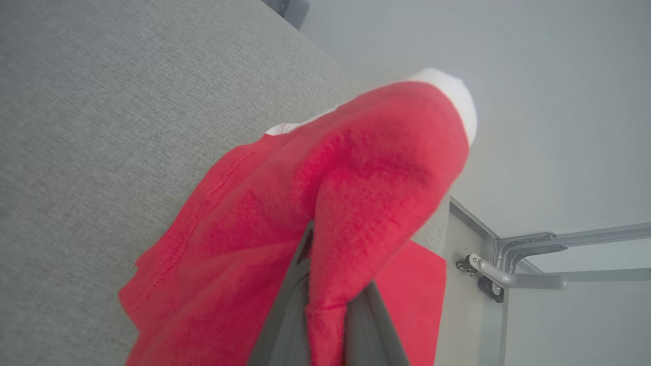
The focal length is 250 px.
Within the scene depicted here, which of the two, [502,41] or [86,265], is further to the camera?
[502,41]

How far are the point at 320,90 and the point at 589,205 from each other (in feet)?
2.539

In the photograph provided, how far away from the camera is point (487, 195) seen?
0.730 m

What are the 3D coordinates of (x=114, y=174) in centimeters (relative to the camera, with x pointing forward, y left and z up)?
(15.3, 13.1, 0.4)

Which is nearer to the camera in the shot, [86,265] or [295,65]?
[86,265]

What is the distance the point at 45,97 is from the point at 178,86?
0.258 feet

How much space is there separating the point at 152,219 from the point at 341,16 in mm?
505

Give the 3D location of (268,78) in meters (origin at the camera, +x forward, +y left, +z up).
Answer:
(0.241, 0.054, 0.100)

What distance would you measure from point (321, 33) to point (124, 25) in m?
0.427

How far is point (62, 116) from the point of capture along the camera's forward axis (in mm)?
148

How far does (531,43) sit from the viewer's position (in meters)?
0.405

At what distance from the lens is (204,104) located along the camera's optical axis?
198 mm

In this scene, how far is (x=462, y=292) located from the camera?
88.5 cm

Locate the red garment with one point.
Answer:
(244, 229)

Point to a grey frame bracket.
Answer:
(508,275)

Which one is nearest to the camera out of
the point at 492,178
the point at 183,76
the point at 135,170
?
the point at 135,170

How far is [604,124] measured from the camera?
45.2 centimetres

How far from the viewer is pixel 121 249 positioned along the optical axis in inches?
5.69

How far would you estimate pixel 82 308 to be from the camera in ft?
0.424
